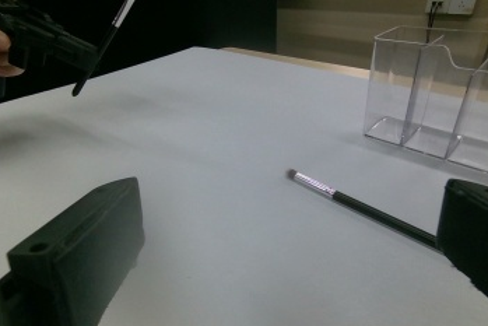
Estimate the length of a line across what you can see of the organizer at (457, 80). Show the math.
True size: about 11.7 cm
Opposite edges: (450, 161), (468, 31)
Size in the image = sqrt((468 - 450)^2 + (161 - 31)^2) = 131 px
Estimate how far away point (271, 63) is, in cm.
56.4
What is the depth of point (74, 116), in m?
0.43
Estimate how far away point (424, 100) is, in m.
0.27
